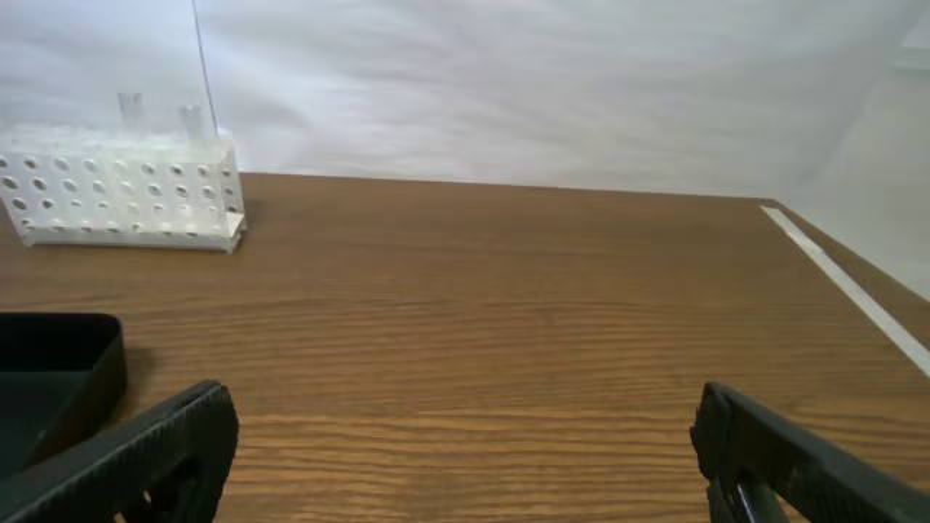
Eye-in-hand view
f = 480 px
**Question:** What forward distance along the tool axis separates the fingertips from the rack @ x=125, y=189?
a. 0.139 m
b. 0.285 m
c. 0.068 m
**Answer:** b.

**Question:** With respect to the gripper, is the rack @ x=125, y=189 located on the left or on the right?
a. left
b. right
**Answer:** a.

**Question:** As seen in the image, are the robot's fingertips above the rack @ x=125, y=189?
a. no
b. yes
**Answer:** a.

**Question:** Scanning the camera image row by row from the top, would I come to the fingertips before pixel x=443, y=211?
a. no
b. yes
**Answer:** a.

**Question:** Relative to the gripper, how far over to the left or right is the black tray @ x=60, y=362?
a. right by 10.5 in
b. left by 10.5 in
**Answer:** b.

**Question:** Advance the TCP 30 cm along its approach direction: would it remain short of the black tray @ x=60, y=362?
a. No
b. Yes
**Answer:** a.

